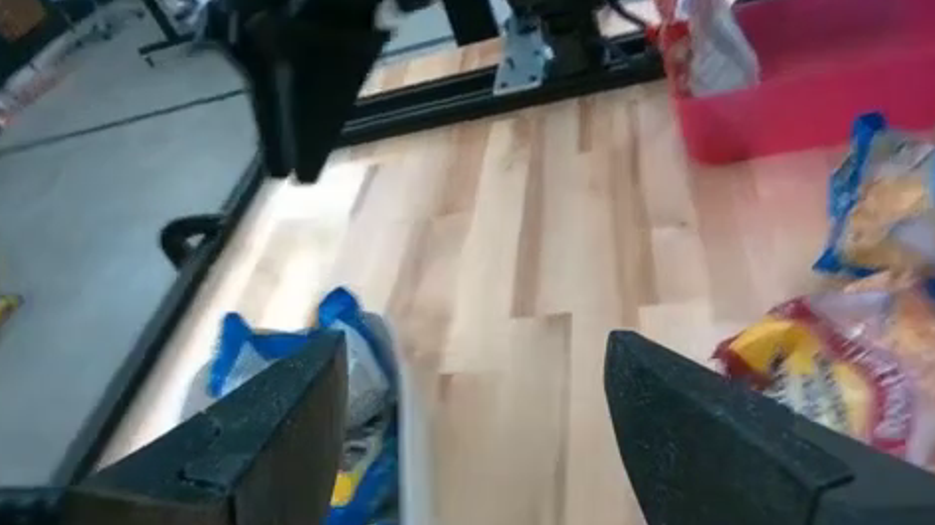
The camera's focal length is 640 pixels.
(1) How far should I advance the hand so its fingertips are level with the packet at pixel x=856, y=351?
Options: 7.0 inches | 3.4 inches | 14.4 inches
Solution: 7.0 inches
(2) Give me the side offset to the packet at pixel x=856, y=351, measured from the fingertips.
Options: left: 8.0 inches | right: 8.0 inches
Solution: right: 8.0 inches
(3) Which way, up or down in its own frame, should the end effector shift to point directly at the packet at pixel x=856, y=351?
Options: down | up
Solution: down
